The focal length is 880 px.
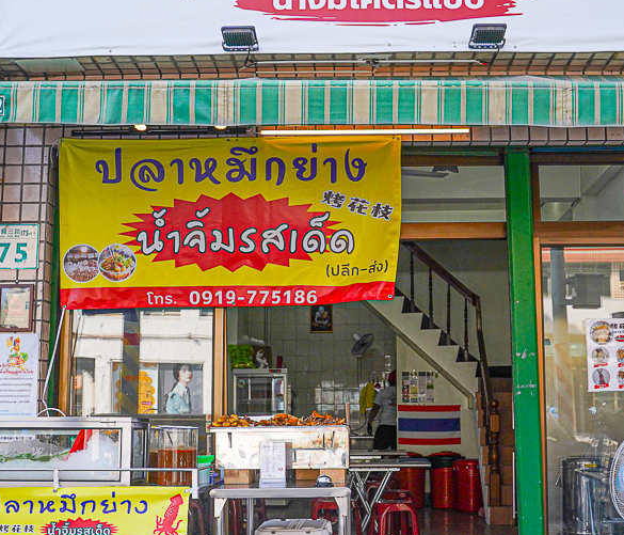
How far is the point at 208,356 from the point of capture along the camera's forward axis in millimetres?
6473

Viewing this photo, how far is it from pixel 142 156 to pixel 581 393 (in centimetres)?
366

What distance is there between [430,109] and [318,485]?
7.68 feet

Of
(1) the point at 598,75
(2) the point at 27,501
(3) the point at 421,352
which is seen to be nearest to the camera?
(2) the point at 27,501

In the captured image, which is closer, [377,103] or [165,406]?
[377,103]

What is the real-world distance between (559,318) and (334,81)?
2.51 m

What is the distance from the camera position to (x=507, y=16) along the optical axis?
586 cm

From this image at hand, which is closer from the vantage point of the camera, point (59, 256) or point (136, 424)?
point (136, 424)

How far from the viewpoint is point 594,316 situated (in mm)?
6426

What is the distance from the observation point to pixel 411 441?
12462 millimetres

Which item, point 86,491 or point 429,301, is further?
point 429,301

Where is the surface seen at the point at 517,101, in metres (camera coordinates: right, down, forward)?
(1.23, -0.99, 5.22)

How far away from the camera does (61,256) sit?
21.1 feet

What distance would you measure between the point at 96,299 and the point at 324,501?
3.77 m

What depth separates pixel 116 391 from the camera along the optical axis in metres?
6.51

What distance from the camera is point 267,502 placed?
10567 millimetres

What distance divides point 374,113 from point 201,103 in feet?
3.42

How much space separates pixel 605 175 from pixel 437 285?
6.74 metres

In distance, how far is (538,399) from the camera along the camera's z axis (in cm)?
623

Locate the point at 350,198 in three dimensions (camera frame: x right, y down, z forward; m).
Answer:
(0.28, -0.51, 6.43)

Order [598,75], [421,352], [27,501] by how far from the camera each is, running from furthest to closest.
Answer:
[421,352] > [598,75] > [27,501]

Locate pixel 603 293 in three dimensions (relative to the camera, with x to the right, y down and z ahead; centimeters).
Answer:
(215, 19, 642)

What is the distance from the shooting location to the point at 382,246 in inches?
250
